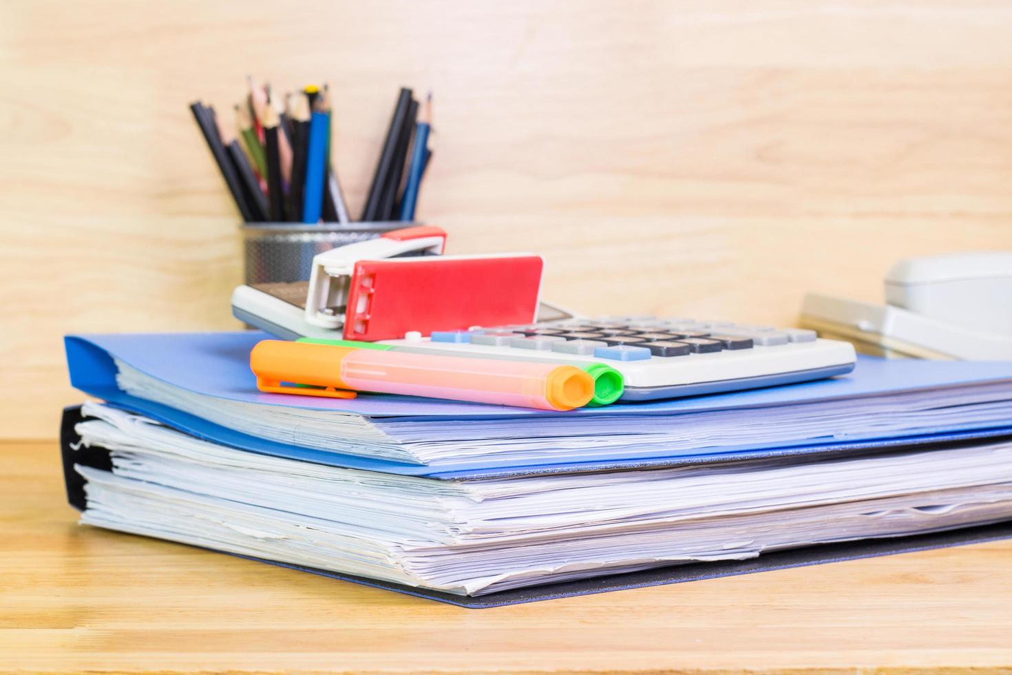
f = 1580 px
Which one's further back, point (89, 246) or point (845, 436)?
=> point (89, 246)
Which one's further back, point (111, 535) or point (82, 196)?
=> point (82, 196)
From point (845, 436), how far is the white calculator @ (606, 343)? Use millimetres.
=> 78 mm
